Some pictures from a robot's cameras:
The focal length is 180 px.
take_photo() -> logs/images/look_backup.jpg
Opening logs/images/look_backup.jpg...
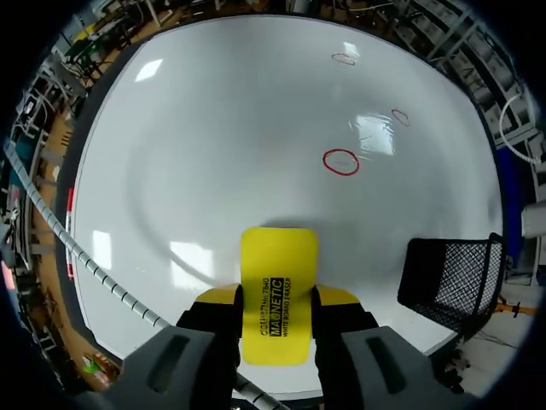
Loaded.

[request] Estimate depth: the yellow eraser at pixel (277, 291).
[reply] Estimated at 3.8 in.
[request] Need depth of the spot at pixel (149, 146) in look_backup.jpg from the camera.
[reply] 5.7 in or so.
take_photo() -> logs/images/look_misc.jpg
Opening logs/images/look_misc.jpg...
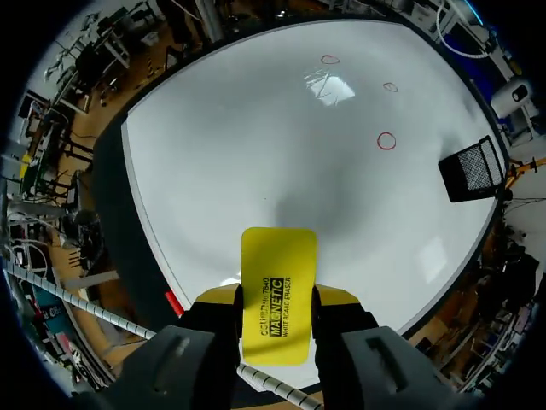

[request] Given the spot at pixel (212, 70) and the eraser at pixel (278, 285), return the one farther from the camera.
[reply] The spot at pixel (212, 70), it's more distant.
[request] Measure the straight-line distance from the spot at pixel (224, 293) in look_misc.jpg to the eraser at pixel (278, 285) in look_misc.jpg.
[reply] Roughly 1.2 in.
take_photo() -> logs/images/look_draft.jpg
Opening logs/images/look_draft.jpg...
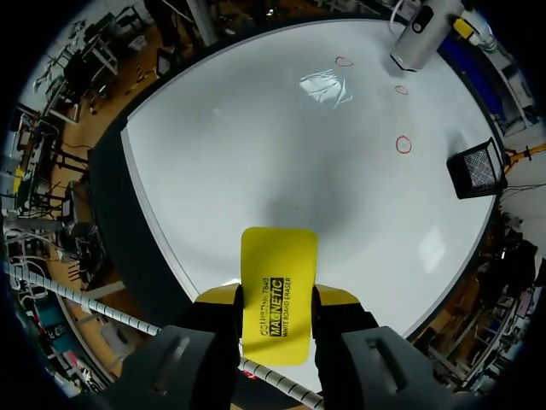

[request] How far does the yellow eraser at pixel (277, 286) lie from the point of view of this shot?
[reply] That's 3.9 in.
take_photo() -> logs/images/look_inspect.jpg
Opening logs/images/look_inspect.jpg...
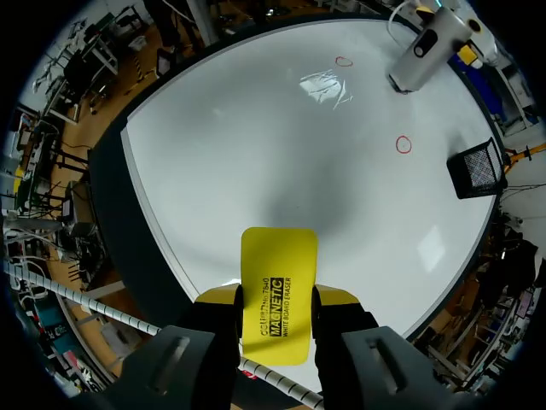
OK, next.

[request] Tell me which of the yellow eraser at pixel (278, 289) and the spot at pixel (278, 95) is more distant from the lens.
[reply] That's the spot at pixel (278, 95).
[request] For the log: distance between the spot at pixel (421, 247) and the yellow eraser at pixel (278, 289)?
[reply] Somewhere around 8.7 in.
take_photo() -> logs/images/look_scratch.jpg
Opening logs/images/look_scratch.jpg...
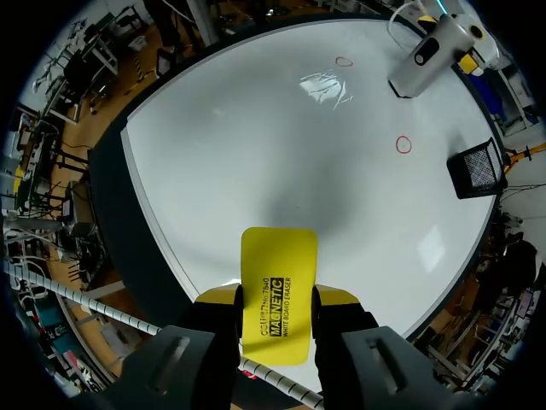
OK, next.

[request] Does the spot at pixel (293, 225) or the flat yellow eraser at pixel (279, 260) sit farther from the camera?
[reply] The spot at pixel (293, 225).
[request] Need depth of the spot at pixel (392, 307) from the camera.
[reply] Roughly 7.3 in.
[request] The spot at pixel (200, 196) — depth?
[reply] Roughly 7.9 in from the viewpoint.
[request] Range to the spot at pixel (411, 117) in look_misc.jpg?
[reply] That's 8.0 in.
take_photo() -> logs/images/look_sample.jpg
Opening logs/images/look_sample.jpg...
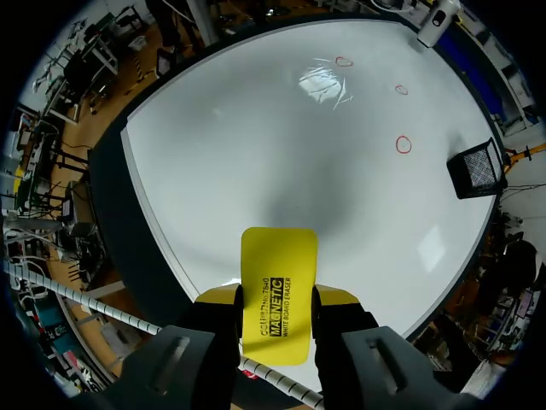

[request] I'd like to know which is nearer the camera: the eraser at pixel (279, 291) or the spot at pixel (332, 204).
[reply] The eraser at pixel (279, 291), it seems.
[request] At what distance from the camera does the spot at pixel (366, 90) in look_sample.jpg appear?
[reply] Roughly 8.2 in from the viewpoint.
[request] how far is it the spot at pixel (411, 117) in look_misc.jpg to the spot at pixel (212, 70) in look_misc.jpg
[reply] They're about 13.4 in apart.
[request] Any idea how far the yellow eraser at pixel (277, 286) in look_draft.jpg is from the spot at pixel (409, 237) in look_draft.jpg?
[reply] Around 7.8 in.
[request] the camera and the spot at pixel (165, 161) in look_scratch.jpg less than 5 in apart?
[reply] no
